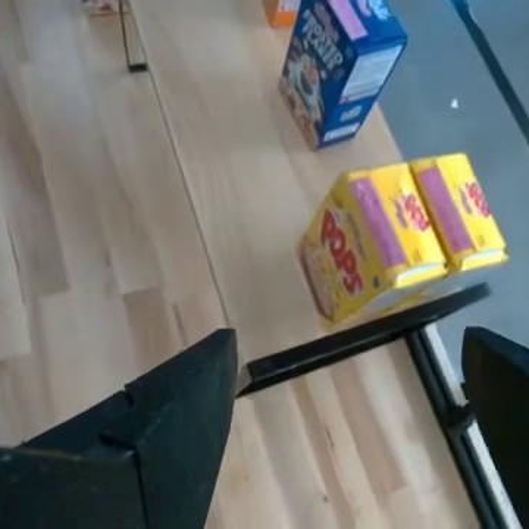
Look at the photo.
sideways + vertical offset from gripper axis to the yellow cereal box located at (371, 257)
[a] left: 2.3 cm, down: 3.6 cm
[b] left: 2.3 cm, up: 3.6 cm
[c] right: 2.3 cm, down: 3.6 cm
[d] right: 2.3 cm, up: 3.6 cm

c

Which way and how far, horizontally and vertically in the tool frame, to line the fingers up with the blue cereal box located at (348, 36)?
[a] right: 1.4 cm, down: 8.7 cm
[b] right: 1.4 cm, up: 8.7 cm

b

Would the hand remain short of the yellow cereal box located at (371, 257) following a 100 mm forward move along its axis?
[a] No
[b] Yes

b

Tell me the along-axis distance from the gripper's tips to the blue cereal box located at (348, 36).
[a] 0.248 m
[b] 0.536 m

a

